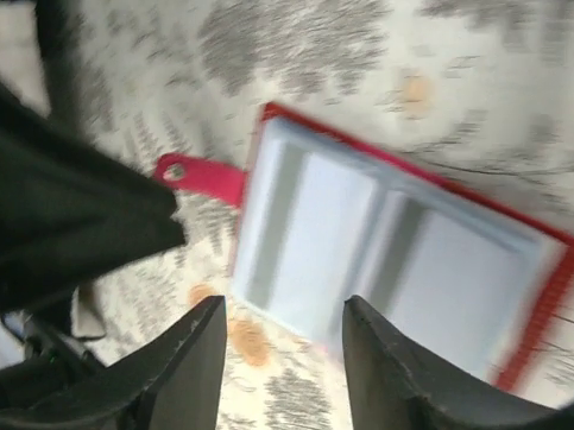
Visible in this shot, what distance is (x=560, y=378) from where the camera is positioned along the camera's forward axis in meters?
0.179

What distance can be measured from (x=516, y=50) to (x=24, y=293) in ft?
0.652

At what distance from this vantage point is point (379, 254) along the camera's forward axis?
0.210 metres

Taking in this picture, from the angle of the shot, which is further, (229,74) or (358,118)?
(229,74)

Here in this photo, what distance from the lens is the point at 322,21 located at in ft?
0.751

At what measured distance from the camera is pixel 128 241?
0.209 meters

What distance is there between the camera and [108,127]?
0.375m

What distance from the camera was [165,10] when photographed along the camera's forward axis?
0.306 metres

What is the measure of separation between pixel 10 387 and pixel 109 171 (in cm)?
33.5

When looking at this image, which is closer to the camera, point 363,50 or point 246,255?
point 363,50

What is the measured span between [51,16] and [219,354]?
38.2 cm

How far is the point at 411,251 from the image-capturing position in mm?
199

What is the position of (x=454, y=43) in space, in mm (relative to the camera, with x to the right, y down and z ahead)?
(61, -62, 189)

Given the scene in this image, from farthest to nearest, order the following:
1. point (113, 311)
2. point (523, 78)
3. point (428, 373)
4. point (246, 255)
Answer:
1. point (113, 311)
2. point (246, 255)
3. point (523, 78)
4. point (428, 373)

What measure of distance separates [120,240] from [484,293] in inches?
5.56

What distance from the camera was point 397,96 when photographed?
20.8 cm

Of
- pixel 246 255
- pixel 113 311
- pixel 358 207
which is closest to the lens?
pixel 358 207

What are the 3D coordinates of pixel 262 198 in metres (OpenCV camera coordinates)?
(-0.012, -0.008, 0.251)

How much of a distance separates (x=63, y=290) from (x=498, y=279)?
16.4cm

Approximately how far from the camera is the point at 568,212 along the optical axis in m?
0.170

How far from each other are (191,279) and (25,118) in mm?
151

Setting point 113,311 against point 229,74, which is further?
point 113,311

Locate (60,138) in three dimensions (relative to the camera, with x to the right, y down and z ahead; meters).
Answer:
(-0.096, -0.032, 0.217)
